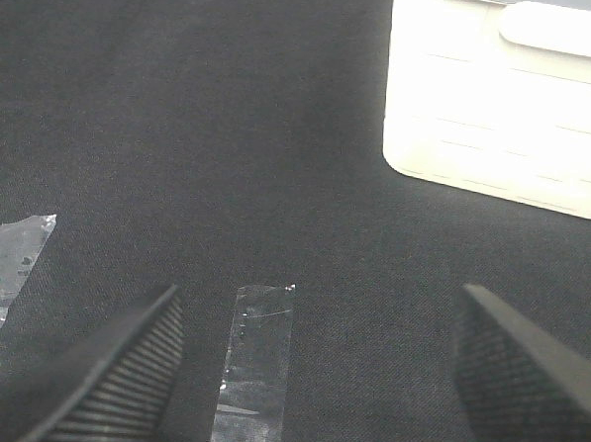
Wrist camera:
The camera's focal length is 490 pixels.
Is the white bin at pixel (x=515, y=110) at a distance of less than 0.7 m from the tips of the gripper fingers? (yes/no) Yes.
